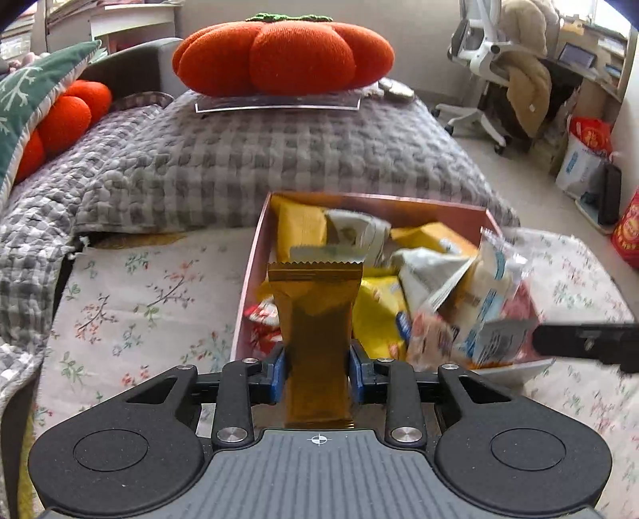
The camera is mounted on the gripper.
Q1. For the log: distance between the orange pumpkin cushion at [283, 55] and the gold snack packet at [316, 314]?
(A) 16.4 cm
(B) 66.9 cm
(C) 33.1 cm
(D) 135.3 cm
A1. (C)

Q2. Could you estimate how far the orange pumpkin cushion at [283, 55] is from the camera?
(A) 28.7 cm
(B) 13.9 cm
A2. (A)

Q3. What's the distance from my viewpoint to the office chair at [487, 60]?
(A) 420.1 cm
(B) 858.4 cm
(C) 205.6 cm
(D) 100.6 cm
A3. (D)

Q4. Find the distance between the grey quilted blanket at [279, 159] and the camera.
(A) 18.9 cm
(B) 30.4 cm
(C) 11.7 cm
A4. (B)

Q5. how far between the pink box at [251, 272] and the office chair at [487, 60]
(A) 307.2 cm
(B) 157.9 cm
A5. (B)

Q6. What is the Euclidean distance between the point at [137, 408] and the point at [472, 157]?
(A) 27.1 cm
(B) 159.8 cm
(C) 88.4 cm
(D) 49.0 cm
A6. (B)

Q7. How much more distant than the point at [382, 420] is the pink box at [251, 272]?
(A) 14.3 cm
(B) 3.3 cm
(C) 8.8 cm
(D) 5.4 cm
A7. (B)

Q8. More than 26 cm between the camera and the gold snack packet at [316, 314]?
(A) Yes
(B) No
A8. (B)

